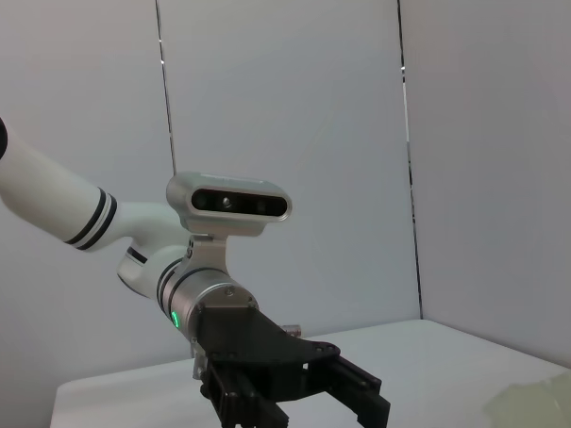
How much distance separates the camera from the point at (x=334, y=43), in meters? It's 0.934 m away.
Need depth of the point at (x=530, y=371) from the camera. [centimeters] That's 70.8 cm.
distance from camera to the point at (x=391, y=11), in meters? About 0.960 m.
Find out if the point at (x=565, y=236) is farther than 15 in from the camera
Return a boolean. true
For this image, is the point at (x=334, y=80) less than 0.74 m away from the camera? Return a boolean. false
